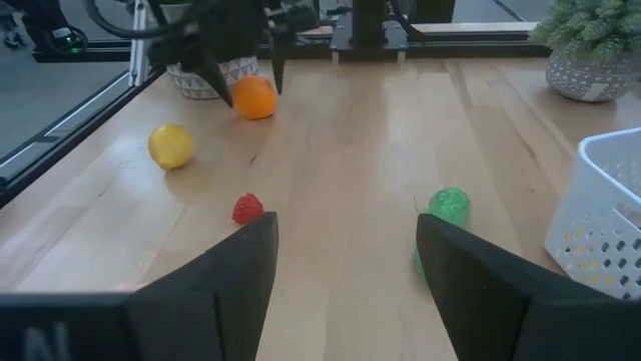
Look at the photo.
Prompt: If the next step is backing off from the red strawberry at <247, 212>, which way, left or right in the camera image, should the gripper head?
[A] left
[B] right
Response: B

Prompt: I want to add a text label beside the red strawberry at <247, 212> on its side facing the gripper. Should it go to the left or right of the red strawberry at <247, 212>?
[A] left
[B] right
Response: B

